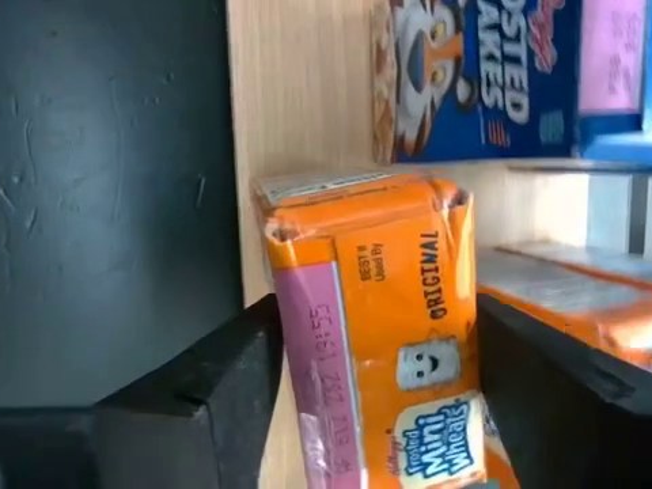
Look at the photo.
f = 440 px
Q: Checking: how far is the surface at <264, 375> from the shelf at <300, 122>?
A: 5.5 inches
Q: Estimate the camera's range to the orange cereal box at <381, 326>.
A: 3.5 inches
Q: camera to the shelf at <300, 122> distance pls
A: 7.9 inches
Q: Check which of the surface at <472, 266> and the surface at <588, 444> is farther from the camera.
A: the surface at <472, 266>
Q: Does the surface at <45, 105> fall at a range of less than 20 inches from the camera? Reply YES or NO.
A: YES
